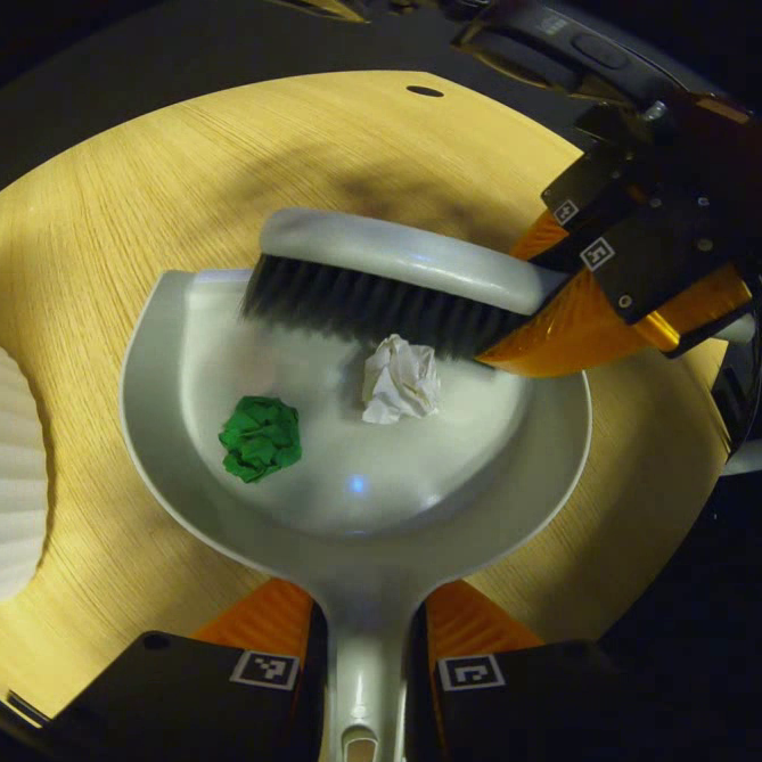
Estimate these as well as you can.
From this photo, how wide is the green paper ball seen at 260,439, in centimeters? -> I'd estimate 3.6 cm.
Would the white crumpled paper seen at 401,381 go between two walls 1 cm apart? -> no
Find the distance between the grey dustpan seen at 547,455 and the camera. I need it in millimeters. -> The grey dustpan seen at 547,455 sits about 151 mm away.
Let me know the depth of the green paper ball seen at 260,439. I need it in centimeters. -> About 14.9 cm from the camera.
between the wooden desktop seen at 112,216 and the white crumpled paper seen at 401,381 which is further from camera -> The wooden desktop sits farther back.
